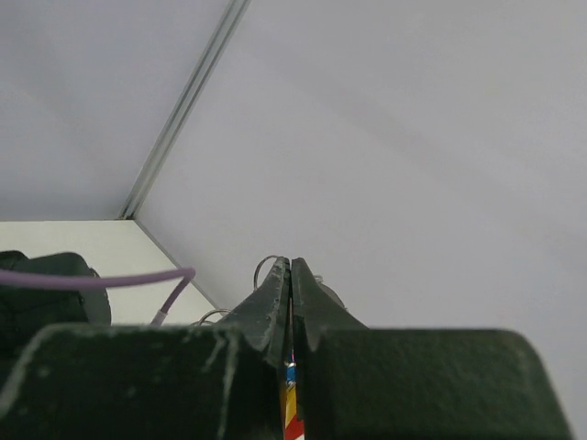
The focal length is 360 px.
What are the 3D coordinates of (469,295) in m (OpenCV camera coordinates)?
(0.308, 0.129, 0.626)

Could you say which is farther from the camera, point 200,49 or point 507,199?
point 200,49

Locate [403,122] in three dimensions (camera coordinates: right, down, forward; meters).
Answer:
(0.204, -0.189, 0.671)

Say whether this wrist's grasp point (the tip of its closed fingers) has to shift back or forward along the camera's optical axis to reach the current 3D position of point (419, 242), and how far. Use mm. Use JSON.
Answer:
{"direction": "forward", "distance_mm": 511}

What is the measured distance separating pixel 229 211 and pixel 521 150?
0.593 meters

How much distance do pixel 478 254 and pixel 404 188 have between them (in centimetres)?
17.4

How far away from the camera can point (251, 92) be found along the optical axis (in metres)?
0.811

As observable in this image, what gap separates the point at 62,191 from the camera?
0.787m

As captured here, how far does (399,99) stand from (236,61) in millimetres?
395

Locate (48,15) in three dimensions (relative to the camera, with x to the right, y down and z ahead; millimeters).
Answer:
(-397, -334, 570)

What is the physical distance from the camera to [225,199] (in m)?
0.843

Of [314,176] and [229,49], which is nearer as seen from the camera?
[314,176]

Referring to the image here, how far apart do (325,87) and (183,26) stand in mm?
332

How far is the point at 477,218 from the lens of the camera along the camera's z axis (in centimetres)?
62.0

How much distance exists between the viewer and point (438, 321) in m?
0.647

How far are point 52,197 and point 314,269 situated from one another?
59.5 centimetres

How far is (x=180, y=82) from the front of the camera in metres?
0.841

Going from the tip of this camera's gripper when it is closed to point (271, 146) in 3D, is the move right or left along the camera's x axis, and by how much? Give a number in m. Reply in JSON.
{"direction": "left", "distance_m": 0.051}

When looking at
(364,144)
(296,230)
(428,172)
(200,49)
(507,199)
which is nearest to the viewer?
(507,199)

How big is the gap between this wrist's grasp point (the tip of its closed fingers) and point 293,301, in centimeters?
5.2

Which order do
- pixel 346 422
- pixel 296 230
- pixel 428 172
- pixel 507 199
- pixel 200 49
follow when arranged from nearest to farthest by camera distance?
pixel 346 422, pixel 507 199, pixel 428 172, pixel 296 230, pixel 200 49

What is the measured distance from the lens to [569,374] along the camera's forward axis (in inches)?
22.27

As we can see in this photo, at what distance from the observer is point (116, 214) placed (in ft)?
3.111

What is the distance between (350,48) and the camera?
71.3 cm

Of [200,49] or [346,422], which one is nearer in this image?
[346,422]

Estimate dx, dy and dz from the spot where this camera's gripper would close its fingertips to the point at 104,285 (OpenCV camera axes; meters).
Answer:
(-0.155, 0.034, 0.142)
